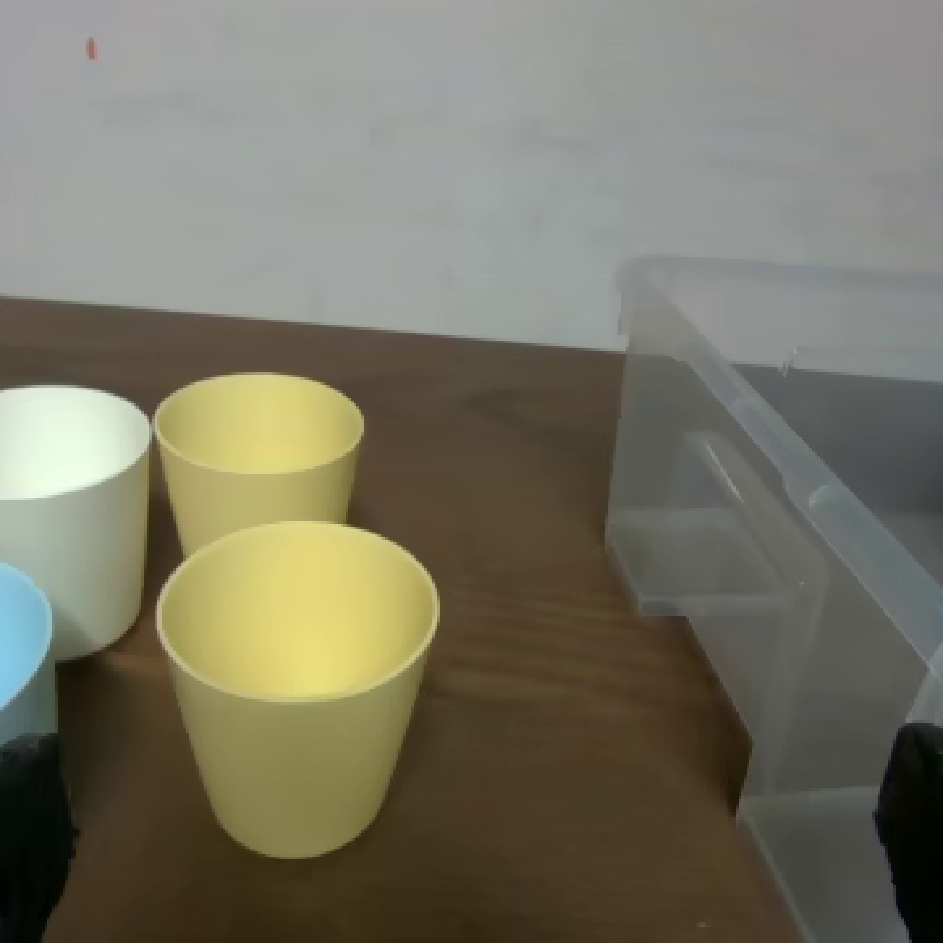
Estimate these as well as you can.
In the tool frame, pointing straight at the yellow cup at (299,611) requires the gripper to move down.
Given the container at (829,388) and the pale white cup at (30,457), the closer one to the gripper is the pale white cup.
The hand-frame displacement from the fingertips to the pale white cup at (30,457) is 16 cm to the left, 7 cm down and 22 cm forward.
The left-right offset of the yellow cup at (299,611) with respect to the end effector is 5 cm to the left.
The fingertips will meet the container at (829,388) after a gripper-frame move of 18 cm to the right, 7 cm down and 31 cm forward.
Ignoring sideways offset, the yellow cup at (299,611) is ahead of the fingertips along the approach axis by 16 cm.
